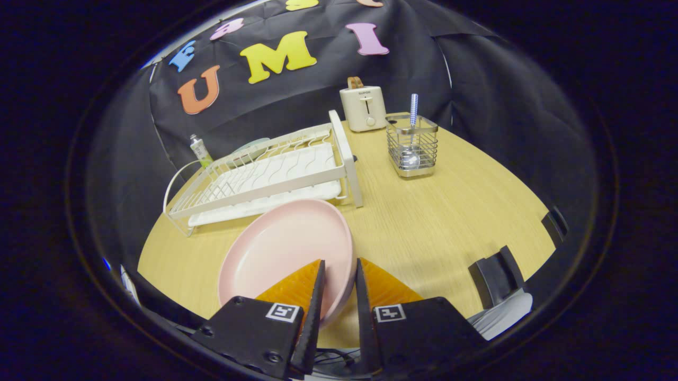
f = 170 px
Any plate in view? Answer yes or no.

Yes.

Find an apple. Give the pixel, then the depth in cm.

Not in the image.

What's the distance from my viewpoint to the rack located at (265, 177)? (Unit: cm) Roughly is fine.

38

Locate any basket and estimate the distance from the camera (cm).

(412, 151), 26 cm

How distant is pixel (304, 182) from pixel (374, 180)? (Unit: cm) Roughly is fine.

14

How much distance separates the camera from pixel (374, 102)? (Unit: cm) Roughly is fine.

43

